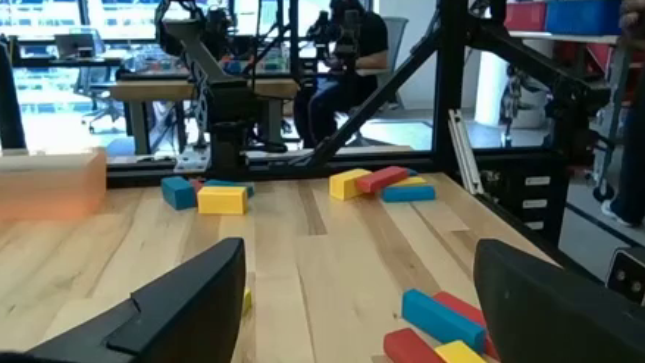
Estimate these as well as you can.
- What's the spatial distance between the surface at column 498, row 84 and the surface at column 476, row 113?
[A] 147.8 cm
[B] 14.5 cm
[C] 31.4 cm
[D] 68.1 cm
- [C] 31.4 cm
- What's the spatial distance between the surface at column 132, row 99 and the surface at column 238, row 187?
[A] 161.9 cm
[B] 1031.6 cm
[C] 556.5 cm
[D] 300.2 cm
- [A] 161.9 cm
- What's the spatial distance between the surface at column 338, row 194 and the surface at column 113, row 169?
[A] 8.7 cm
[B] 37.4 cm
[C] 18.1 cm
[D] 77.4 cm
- [B] 37.4 cm
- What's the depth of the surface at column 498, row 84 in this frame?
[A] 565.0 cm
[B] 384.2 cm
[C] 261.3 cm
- [B] 384.2 cm
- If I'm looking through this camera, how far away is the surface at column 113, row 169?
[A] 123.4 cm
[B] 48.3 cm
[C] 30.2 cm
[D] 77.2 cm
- [D] 77.2 cm
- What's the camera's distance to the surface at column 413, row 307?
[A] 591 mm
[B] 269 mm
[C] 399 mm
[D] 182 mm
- [C] 399 mm
